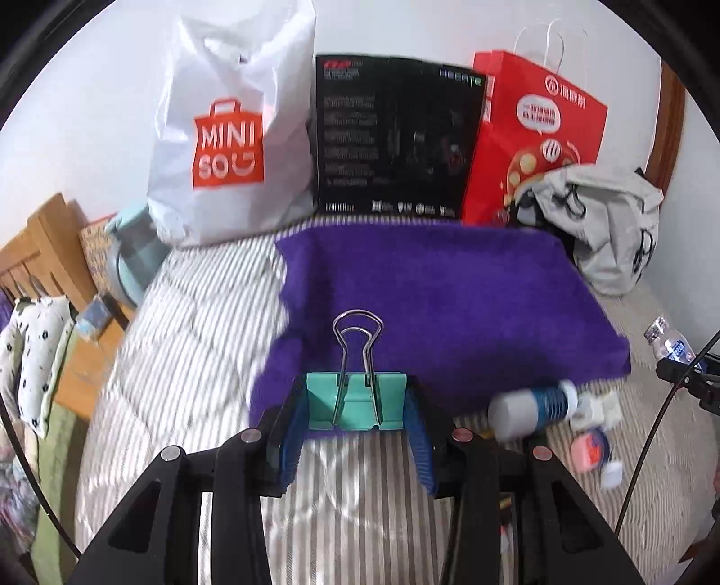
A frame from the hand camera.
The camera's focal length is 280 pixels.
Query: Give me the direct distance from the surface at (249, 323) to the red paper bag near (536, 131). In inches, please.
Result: roughly 16.6 in
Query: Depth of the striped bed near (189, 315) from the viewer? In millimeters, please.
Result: roughly 260 mm
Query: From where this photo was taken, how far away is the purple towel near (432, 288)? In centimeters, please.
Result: roughly 28.0 cm
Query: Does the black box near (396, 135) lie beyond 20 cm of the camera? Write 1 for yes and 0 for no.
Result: 1
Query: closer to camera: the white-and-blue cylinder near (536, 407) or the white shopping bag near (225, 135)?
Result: the white-and-blue cylinder
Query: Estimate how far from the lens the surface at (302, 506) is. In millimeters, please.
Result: roughly 150 mm
